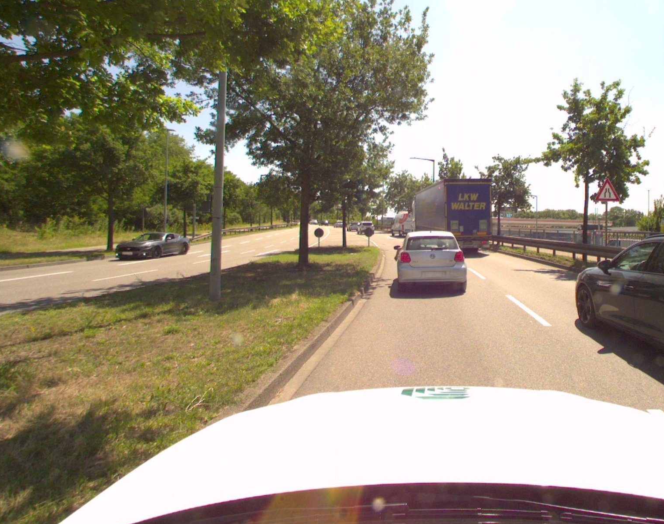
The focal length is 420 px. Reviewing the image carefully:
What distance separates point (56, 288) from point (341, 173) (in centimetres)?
867

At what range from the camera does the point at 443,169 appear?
3699 centimetres

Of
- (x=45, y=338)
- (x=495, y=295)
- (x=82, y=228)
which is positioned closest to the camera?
(x=45, y=338)

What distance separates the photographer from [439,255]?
9332 mm

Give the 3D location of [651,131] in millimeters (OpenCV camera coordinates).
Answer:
(11450, -4588, 12749)

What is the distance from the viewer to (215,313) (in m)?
8.08

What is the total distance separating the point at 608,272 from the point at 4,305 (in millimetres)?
11636

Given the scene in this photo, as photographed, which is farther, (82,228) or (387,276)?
(82,228)

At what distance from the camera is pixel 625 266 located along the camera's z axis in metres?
4.86

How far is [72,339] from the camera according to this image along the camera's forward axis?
6.78 m

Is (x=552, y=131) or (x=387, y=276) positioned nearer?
(x=387, y=276)

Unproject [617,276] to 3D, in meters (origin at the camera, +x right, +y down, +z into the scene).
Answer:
(3.60, 0.22, 4.71)

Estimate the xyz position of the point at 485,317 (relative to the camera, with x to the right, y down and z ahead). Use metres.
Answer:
(2.56, 0.93, 6.69)

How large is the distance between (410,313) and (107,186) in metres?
27.8

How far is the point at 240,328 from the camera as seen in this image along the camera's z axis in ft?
21.7

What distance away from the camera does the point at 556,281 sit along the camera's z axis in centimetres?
1059

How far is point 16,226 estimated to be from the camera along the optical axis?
41386mm

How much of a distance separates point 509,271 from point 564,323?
7.86 m

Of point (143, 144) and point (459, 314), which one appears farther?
point (143, 144)

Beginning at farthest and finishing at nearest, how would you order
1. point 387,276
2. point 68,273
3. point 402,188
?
point 402,188 → point 68,273 → point 387,276

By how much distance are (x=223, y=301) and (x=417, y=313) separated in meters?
3.85

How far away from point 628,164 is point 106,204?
28.2 m

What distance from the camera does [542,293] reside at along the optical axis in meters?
8.84
